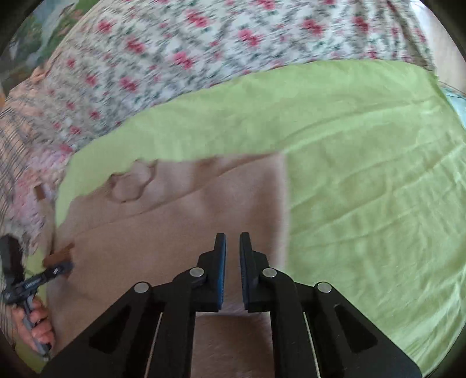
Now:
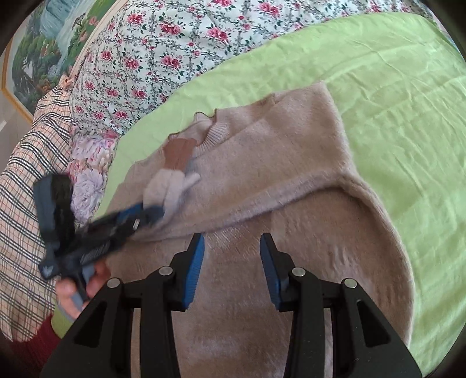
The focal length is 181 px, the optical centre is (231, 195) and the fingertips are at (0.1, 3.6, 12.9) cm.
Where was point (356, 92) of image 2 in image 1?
[322, 174]
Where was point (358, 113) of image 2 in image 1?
[314, 210]
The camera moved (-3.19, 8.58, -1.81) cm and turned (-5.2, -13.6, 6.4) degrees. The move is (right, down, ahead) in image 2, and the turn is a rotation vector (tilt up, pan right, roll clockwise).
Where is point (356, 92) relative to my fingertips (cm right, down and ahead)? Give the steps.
Match in image 1: (322, 174)
Lens distortion: too large to triangulate
Depth: about 16.5 cm
Right of the camera: about 16.4 cm
Down from the camera: about -13.6 cm
Offset = (right, down, depth) - fingertips = (16.4, -13.6, 16.5) - (0.1, 3.6, 12.9) = (16.3, -17.2, 3.6) cm
Would the fingertips close on that exact spot? no
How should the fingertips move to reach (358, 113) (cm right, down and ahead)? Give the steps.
Match in image 1: (314, 210)
Lens distortion: too large to triangulate
Depth: about 15.5 cm
Right of the camera: about 14.6 cm
Down from the camera: about -9.6 cm
Offset = (right, down, depth) - fingertips = (14.6, -9.6, 15.5) - (0.1, 3.6, 12.9) = (14.5, -13.2, 2.6) cm
Would the fingertips close on that exact spot? no
